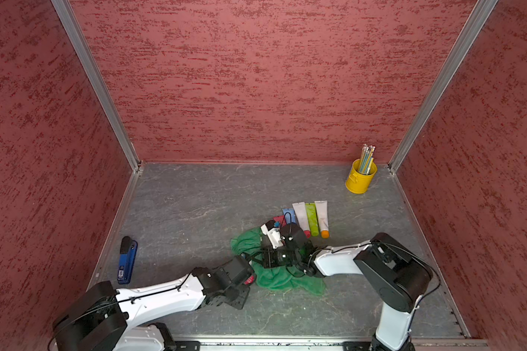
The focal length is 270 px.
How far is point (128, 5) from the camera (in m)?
0.779
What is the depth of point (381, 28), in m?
0.825
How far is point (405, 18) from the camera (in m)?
0.801
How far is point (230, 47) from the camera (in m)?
0.861
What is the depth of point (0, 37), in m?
0.601
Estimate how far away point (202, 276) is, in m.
0.609
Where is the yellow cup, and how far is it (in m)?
(357, 182), 1.081 m
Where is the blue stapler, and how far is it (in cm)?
(129, 247), 93.8 cm
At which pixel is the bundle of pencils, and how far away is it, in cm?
(367, 156), 105.9 cm
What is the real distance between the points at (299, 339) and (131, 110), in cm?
100.1
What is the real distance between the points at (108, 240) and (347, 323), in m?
0.895
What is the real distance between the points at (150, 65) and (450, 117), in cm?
103.6
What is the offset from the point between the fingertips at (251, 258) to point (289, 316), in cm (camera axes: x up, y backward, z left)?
-15.6, 8.8, -11.7
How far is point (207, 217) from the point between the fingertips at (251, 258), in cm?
25.5
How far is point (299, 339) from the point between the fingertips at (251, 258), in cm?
27.8
